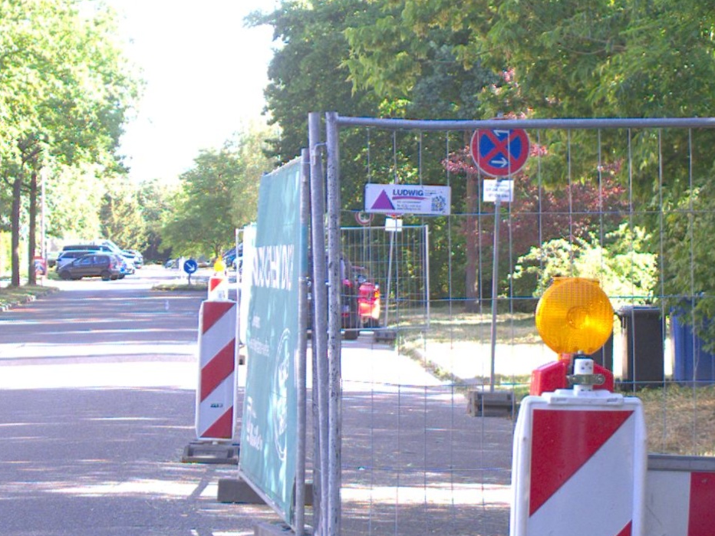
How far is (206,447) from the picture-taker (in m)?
20.7

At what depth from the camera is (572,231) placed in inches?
1764

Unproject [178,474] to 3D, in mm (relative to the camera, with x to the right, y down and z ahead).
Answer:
(-1227, 1408, 17997)

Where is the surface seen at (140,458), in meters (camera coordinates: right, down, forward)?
(-1.60, 1.40, 19.29)

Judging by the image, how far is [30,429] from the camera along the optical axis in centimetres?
2278

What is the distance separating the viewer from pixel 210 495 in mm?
16582

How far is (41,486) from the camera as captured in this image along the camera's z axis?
56.4ft

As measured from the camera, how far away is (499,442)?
22.0 meters

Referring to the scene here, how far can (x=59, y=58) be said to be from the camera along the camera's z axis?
6566cm

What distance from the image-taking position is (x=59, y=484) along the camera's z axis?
56.9ft

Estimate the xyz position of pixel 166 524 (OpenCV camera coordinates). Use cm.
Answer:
(-107, 143, 1472)

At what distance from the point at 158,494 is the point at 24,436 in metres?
5.64

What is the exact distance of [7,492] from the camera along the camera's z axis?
55.0 ft
